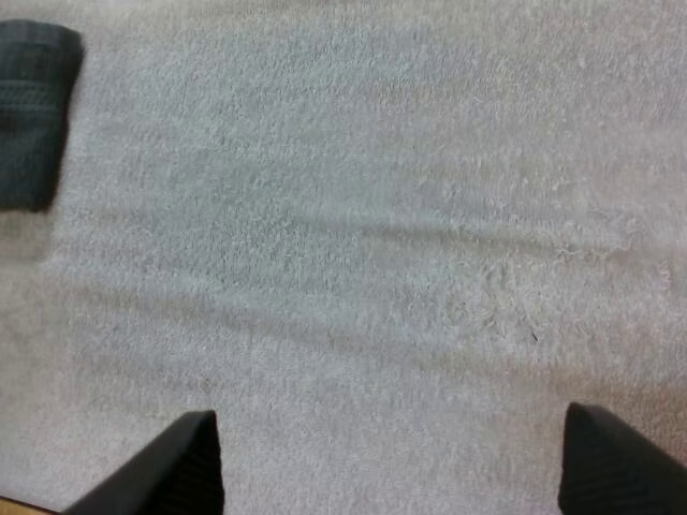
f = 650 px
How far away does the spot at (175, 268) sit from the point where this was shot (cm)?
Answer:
45.3 cm
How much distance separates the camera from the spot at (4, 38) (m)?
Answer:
0.525 m
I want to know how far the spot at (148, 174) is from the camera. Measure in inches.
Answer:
18.8 in
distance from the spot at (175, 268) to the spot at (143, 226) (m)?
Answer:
0.044 m
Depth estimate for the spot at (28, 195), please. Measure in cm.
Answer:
50.9 cm
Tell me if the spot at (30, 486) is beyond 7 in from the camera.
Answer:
yes
